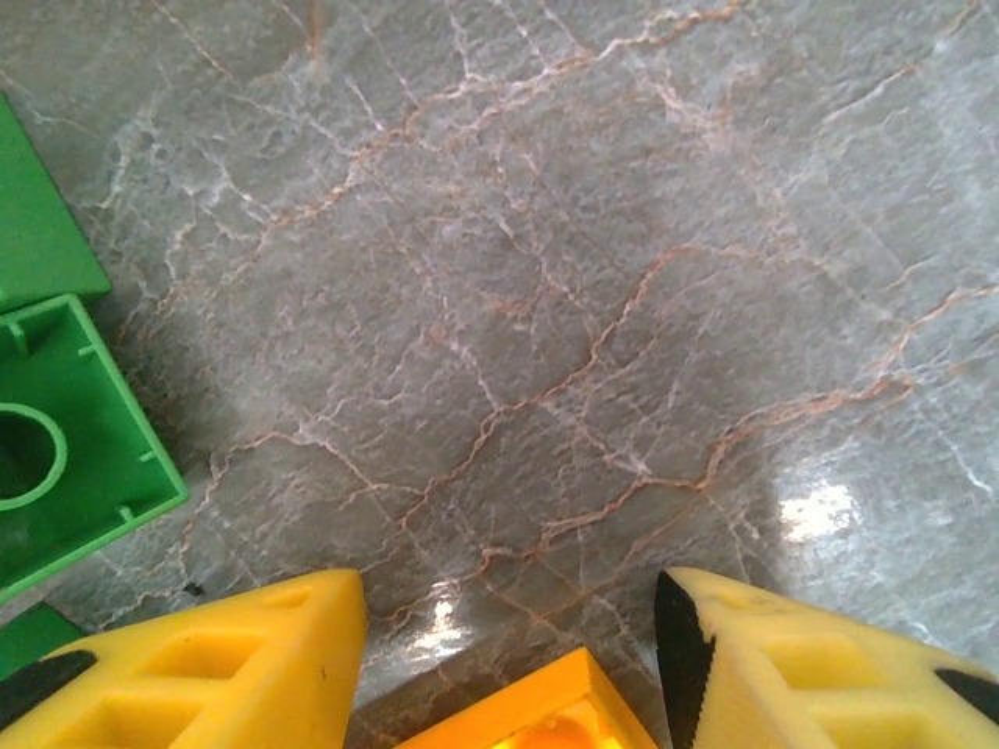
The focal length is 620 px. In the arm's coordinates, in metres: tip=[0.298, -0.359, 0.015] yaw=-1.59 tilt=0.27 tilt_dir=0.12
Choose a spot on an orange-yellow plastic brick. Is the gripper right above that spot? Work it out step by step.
Orange-yellow plastic brick: at (567, 706)
Where the gripper would land: (500, 598)
Offset right in the image ≈ 0.009 m
Offset up in the image ≈ -0.012 m
Image right, in the arm's axes = (cos(yaw), sin(yaw)) = (cos(-1.59), sin(-1.59)) = (-0.019, -1.000)
Image up, in the arm's axes = (-sin(yaw), cos(yaw)) = (1.000, -0.019)
Move = offset right × image right + offset up × image up = 0.009 × (-0.019, -1.000) + (-0.012) × (1.000, -0.019) = (-0.012, -0.009) m
Goal = tip + move = (0.298, -0.359) + (-0.012, -0.009) = (0.286, -0.368) m
Distance to move = √((-0.012)² + (-0.009)²) = 0.015 m
Lined up (within 0.02 m)? 0.015 < 0.02, so yes
